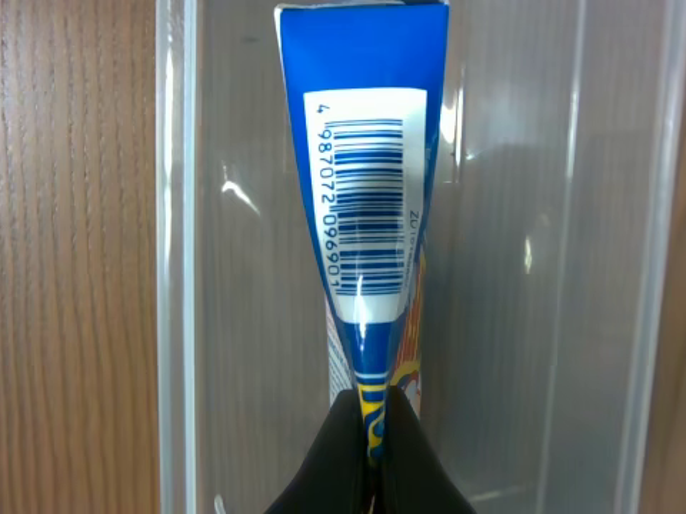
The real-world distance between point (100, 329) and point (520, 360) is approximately twenty centimetres.
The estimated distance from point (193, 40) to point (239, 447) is sixteen centimetres.
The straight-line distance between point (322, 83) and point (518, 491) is twenty-six centimetres.
